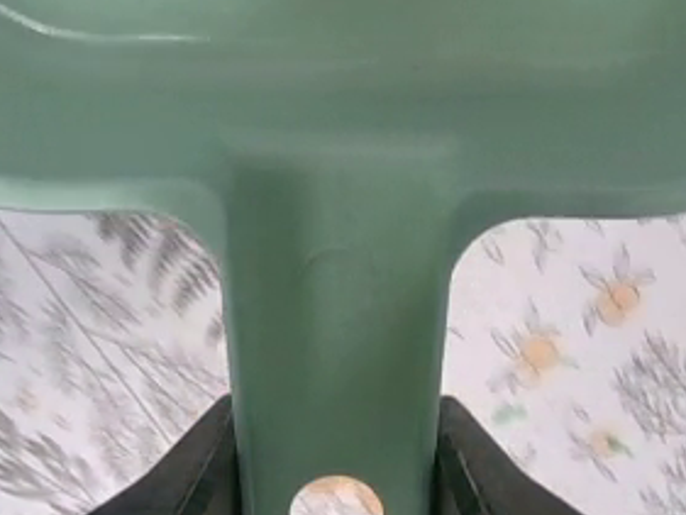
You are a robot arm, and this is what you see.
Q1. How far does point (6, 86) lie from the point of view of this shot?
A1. Close to 11.7 centimeters.

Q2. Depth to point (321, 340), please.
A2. It's about 11.6 centimeters away.

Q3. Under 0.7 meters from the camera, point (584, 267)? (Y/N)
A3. Y

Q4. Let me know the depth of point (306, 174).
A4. Maybe 11.1 centimeters.

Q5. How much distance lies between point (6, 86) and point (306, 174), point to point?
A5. 3.9 centimeters

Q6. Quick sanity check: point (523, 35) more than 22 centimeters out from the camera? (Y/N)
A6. N

